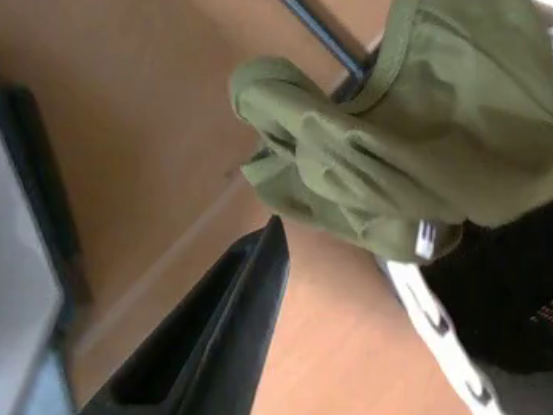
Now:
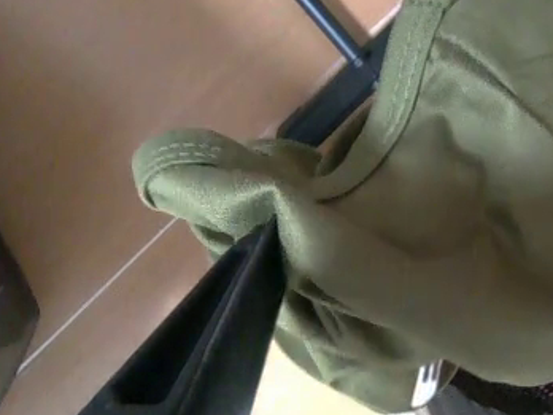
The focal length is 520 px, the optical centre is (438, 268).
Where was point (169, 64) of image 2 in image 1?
[201, 85]
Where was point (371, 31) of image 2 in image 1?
[368, 48]
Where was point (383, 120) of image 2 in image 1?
[385, 66]
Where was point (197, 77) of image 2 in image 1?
[225, 94]
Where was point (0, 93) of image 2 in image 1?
[64, 115]
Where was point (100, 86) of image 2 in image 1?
[145, 106]
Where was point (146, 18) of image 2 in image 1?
[183, 48]
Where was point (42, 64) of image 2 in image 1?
[98, 90]
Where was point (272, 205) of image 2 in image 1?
[321, 118]
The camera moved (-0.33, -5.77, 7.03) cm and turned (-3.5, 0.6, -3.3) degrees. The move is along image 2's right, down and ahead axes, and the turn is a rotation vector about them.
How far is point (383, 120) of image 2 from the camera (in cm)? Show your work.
Match in image 1: (385, 66)
Lens distortion: small
Corrected for the turn = (385, 66) rotated by (3.5, -0.6, 3.3) degrees = (391, 25)
Shift in y = 25 - 120 = -95 px
Pixels from centre = 25 - 268 = -243 px
Depth = (focal length * move down - pixels from centre * move ahead) / shift = (520 * (-5.77) - (-243) * 7.03) / (-95) = (-3000.4 - (-1708.29)) / (-95) = -1292.11 / (-95) = 13.6 cm
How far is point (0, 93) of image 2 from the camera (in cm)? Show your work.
Match in image 1: (64, 115)
Lens distortion: too large to triangulate
Estimated depth ≈ 41.9 cm
